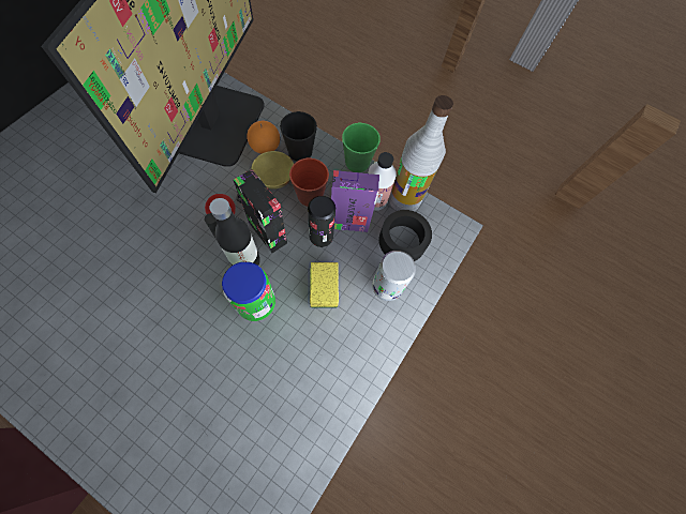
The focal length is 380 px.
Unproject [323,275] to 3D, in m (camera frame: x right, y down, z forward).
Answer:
(-0.040, 0.038, 0.764)

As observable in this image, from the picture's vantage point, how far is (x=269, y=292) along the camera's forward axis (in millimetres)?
685

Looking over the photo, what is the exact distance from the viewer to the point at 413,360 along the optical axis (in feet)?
5.233

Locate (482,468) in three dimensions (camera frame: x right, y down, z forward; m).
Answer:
(0.537, 0.813, 1.457)

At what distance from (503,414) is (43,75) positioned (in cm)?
184.3

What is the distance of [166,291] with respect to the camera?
771 mm

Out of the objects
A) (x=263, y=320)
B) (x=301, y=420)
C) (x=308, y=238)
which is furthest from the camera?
(x=308, y=238)

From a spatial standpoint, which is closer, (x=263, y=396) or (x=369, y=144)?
(x=263, y=396)

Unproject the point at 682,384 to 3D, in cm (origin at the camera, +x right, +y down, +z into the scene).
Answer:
(145.1, 54.8, 162.3)

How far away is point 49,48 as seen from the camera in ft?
1.485

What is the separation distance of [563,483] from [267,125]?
165.7 cm

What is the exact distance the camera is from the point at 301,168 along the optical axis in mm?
826

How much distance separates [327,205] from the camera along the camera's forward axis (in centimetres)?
71.5

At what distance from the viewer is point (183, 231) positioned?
0.822 metres

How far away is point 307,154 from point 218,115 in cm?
25.0

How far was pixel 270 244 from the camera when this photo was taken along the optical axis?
77.5 cm

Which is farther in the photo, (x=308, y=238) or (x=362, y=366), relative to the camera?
(x=308, y=238)

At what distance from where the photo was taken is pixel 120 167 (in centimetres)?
87.3

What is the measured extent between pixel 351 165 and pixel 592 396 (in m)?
1.472

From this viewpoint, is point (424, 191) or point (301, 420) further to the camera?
point (424, 191)

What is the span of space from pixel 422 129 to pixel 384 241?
23.7 centimetres

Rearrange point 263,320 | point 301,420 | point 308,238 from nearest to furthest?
1. point 301,420
2. point 263,320
3. point 308,238

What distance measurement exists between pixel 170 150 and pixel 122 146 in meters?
0.141
